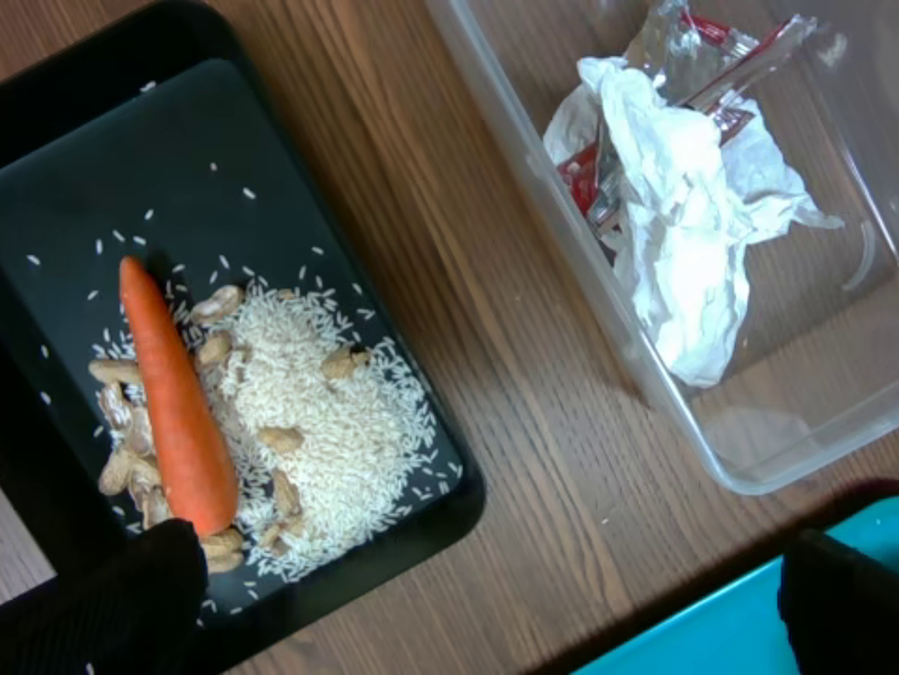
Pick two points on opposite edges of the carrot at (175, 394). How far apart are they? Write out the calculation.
Physical size ≈ 13.4 cm
Edge pixels: (137, 261), (215, 534)
Size in the image = √((215 − 137)² + (534 − 261)²) = 284 px
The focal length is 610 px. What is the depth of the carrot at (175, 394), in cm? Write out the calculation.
Depth = focal length × physical size ÷ size in the image = 610 × 13.4 ÷ 284 = 28.8 cm
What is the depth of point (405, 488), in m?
0.313
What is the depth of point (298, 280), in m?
0.303
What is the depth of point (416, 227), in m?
0.309
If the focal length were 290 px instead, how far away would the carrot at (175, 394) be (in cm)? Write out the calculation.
Depth = focal length × physical size ÷ size in the image = 290 × 13.4 ÷ 284 = 13.7 cm
